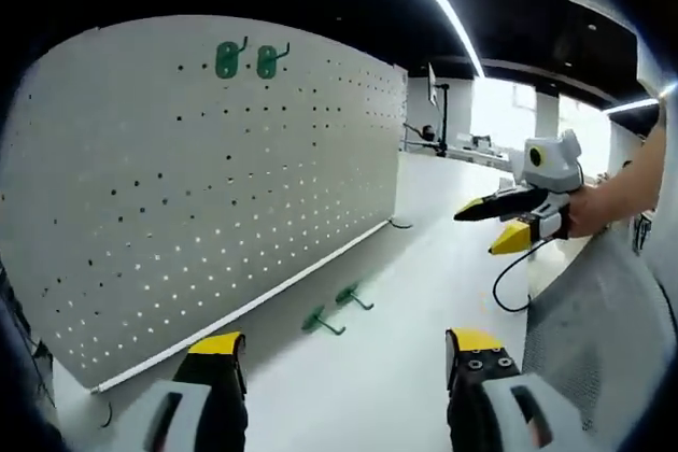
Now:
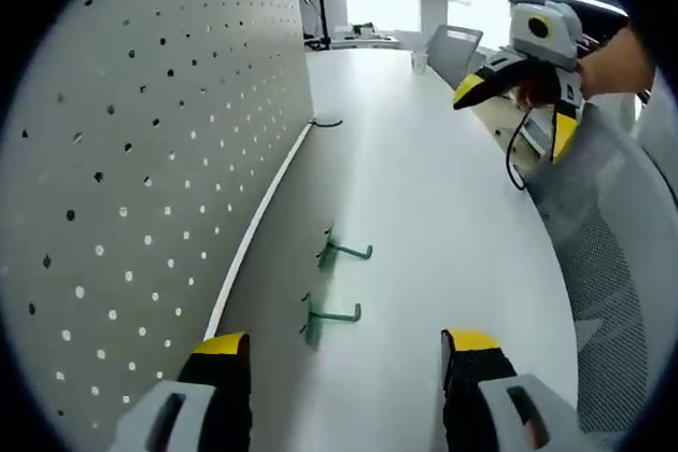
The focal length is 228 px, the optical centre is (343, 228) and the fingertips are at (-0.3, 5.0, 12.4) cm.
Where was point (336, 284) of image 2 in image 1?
[341, 313]
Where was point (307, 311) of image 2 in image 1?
[316, 316]
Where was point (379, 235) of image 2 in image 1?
[387, 301]
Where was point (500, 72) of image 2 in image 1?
[502, 198]
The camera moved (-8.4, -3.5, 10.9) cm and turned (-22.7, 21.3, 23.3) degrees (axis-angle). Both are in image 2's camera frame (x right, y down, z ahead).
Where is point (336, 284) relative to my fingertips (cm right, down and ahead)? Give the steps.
Match in image 1: (341, 313)
Lens distortion: small
With the camera's turn undone = (341, 313) rotated by (22.7, -21.3, -23.3) degrees = (273, 234)
Shift in x = 273 - 336 = -63 px
Pixels from centre = 273 - 343 = -70 px
Depth = (focal length * move right - pixels from centre * move ahead) / shift = (228 * (-8.4) - (-70) * 10.9) / (-63) = (-1915.2 - (-763)) / (-63) = -1152.2 / (-63) = 18.3 cm
Right of the camera = (x - centre x) * depth / focal length = (336 - 343) * 18.3 / 228 = -0.6 cm
Down from the camera = (y - centre y) * depth / focal length = (284 - 228) * 18.3 / 228 = 4.5 cm
From the fingertips = (right, down, depth) - fingertips = (-0.6, 4.5, 18.3) - (-0.3, 5.0, 12.4) = (-0.3, -0.5, 5.9) cm
Between the fingers? no
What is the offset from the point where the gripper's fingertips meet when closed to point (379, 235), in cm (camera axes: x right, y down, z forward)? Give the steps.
Match in image 1: (387, 301)
Lens distortion: small
With the camera's turn undone = (387, 301) rotated by (22.7, -21.3, -23.3) degrees = (309, 204)
Shift in x = 309 - 379 = -70 px
Pixels from centre = 309 - 343 = -34 px
Depth = (focal length * move right - pixels from centre * move ahead) / shift = (228 * (-8.4) - (-34) * 10.9) / (-70) = (-1915.2 - (-370.6)) / (-70) = -1544.6 / (-70) = 22.1 cm
Right of the camera = (x - centre x) * depth / focal length = (379 - 343) * 22.1 / 228 = 3.5 cm
Down from the camera = (y - centre y) * depth / focal length = (235 - 228) * 22.1 / 228 = 0.7 cm
From the fingertips = (right, down, depth) - fingertips = (3.5, 0.7, 22.1) - (-0.3, 5.0, 12.4) = (3.8, -4.3, 9.7) cm
Between the fingers? no
